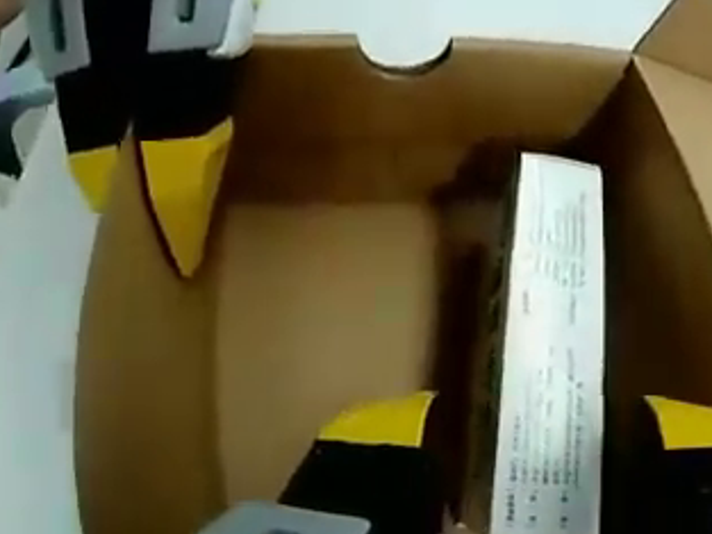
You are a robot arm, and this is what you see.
Query: what is distance of the surface at column 435, row 96 to the camera
Result: 14.4 cm
Query: Can you tell how far the surface at column 610, row 201 is from the camera?
Result: 14.3 cm
Query: Check which of the surface at column 244, row 476 and the surface at column 679, row 301 is farther from the camera.
Result: The surface at column 244, row 476
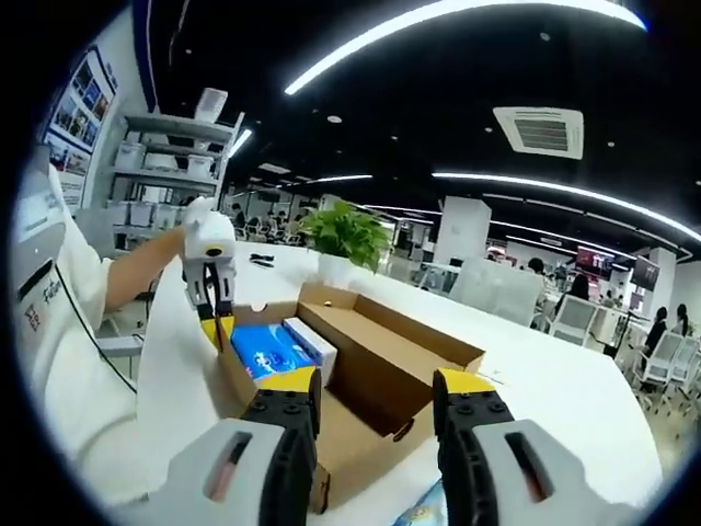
Query: what is distance of the surface at column 383, row 192 to the camera
Result: 515.5 cm
Query: Can you tell how far the surface at column 370, row 169 is from the camera?
Result: 470.0 cm
Query: Check which of the surface at column 380, row 281 and the surface at column 233, row 366 is farther from the camera.
Result: The surface at column 380, row 281
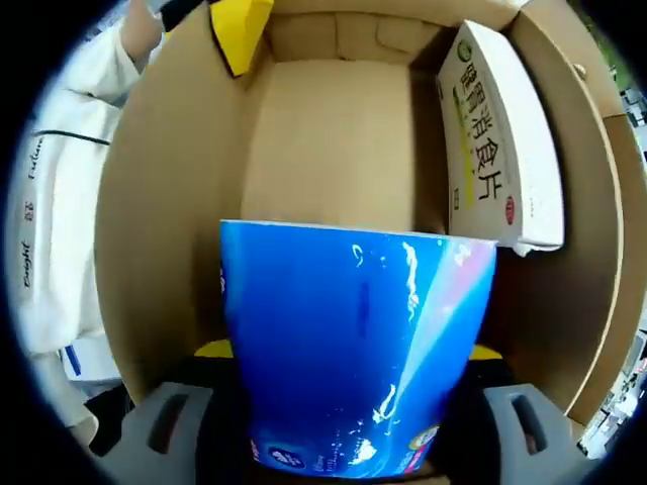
Query: what is distance of the surface at column 447, row 194 to the camera
Result: 11.2 cm
Query: Can you tell how far the surface at column 266, row 103 is from the camera?
Result: 11.1 cm
Query: Check which of the surface at column 352, row 89 and the surface at column 245, row 300 is farther from the camera.
Result: The surface at column 352, row 89
